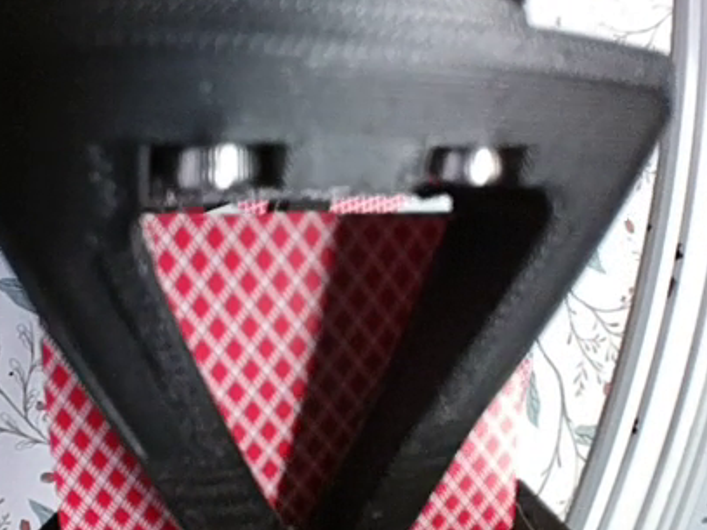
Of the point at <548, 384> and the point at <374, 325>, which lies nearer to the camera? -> the point at <374, 325>
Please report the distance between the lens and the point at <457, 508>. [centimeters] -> about 7.8 centimetres
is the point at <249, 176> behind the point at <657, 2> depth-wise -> no
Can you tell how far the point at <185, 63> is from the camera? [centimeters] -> about 3.5 centimetres
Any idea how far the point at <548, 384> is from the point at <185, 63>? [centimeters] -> about 28.2 centimetres
